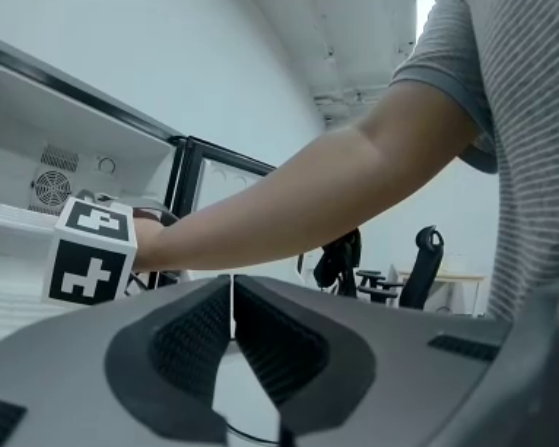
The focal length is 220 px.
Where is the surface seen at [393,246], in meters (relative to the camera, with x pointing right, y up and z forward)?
(1.535, -0.346, 3.018)

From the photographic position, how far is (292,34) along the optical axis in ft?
6.033

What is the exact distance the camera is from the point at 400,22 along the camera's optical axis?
169.6 cm

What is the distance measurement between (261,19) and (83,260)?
7.958 feet

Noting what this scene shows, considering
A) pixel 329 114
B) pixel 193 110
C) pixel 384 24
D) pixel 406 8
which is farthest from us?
pixel 329 114

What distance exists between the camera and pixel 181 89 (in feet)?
3.130

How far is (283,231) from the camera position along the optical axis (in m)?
0.200

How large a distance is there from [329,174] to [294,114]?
2481 millimetres

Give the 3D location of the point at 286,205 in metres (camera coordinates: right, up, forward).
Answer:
(0.007, 0.016, 0.195)

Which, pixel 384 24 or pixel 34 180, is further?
pixel 384 24

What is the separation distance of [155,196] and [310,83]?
3.013 meters

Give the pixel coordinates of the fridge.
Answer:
[8, 214]

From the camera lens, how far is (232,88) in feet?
4.364

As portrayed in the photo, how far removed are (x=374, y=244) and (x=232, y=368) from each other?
9.852 feet

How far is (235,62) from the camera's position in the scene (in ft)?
4.308

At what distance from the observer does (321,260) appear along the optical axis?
200.6 centimetres

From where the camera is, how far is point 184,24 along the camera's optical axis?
0.842 m
